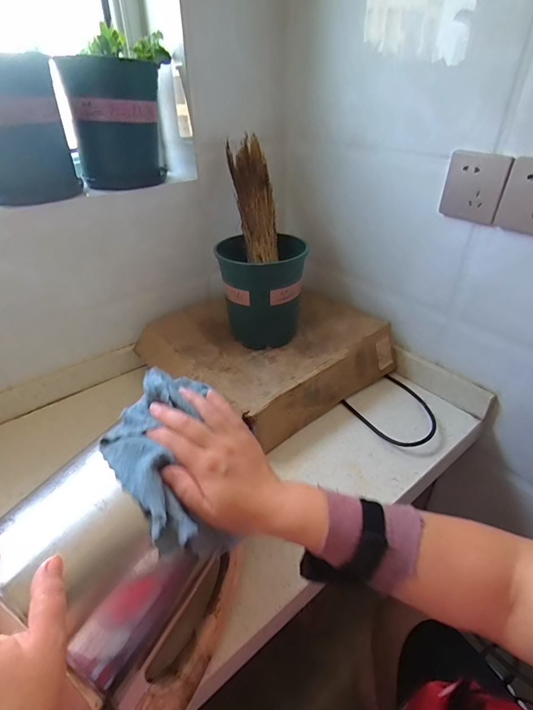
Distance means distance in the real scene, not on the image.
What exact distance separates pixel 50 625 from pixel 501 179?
2.182 feet

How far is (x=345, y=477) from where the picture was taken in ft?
1.898

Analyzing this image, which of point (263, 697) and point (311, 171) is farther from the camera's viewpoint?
point (263, 697)

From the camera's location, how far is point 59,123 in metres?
0.588

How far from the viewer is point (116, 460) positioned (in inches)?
14.69

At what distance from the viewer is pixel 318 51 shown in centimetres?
67.8

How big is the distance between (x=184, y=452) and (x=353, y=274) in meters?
0.556

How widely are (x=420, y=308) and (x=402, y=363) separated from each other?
12.3cm

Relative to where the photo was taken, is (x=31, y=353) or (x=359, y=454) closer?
(x=359, y=454)

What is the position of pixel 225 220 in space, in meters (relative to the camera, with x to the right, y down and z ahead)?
(-0.082, -0.270, 0.780)

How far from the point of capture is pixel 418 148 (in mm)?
597

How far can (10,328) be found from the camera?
0.663 metres

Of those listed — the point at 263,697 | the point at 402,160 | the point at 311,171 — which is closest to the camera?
the point at 402,160

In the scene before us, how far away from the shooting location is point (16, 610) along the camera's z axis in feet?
0.902

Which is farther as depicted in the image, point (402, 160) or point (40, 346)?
point (40, 346)

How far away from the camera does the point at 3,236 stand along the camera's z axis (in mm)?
609

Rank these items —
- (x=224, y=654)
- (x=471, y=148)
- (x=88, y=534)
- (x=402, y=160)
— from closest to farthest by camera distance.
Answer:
(x=88, y=534), (x=224, y=654), (x=471, y=148), (x=402, y=160)

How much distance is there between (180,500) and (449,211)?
1.829 ft

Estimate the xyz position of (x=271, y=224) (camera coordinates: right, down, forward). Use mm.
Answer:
(10, -236, 701)

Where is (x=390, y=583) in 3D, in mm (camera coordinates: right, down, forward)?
(112, 206, 350)

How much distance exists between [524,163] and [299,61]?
459 millimetres

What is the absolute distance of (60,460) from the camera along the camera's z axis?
2.015ft

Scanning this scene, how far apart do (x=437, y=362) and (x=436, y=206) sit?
270mm
